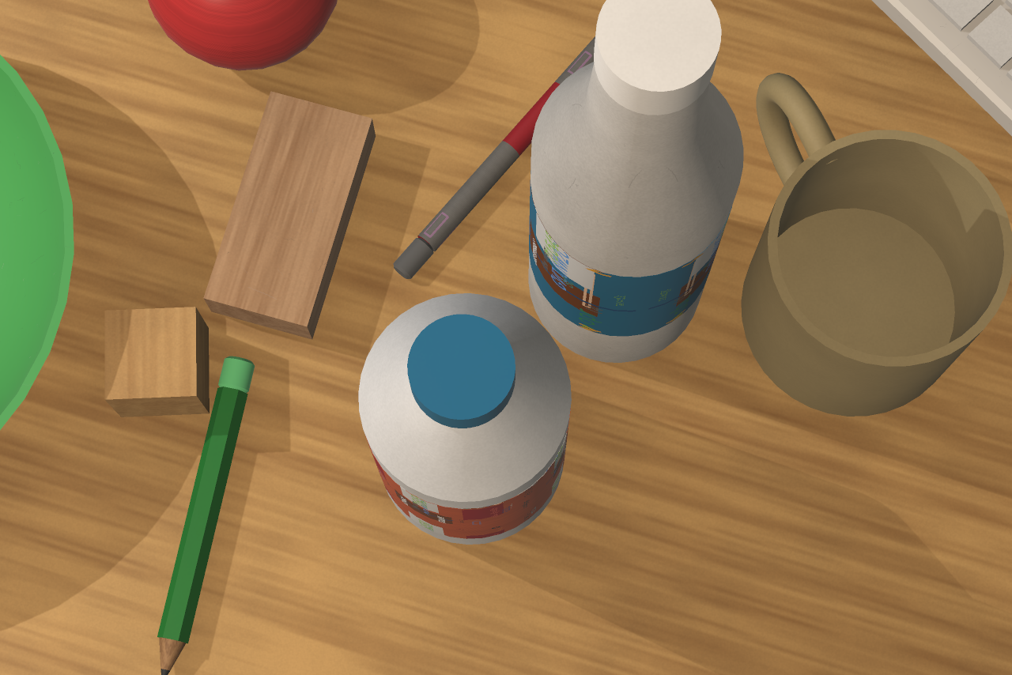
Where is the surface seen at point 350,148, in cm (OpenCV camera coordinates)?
(-5.3, -6.5, 72.5)

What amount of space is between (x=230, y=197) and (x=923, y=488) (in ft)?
0.847

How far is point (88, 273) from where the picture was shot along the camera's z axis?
736 mm

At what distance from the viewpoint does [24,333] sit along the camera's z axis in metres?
0.705

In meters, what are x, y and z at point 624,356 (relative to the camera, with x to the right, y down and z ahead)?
(0.040, 0.006, 0.717)

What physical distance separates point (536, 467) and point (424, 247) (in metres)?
0.132

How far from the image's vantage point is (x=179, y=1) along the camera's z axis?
0.703 m

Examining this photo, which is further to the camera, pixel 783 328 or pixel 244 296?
pixel 244 296

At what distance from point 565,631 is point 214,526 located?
0.401ft

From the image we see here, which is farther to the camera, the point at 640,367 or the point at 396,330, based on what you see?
the point at 640,367

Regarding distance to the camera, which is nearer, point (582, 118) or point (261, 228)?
point (582, 118)

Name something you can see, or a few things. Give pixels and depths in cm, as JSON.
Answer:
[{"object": "block", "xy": [290, 215], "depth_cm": 72.0}]

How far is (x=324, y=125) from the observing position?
2.386 ft

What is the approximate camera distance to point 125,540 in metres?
0.714

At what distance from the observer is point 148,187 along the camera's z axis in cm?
74.2

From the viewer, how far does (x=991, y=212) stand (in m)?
0.660

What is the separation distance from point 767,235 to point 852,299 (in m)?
0.082

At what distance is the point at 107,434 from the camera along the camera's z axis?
723mm
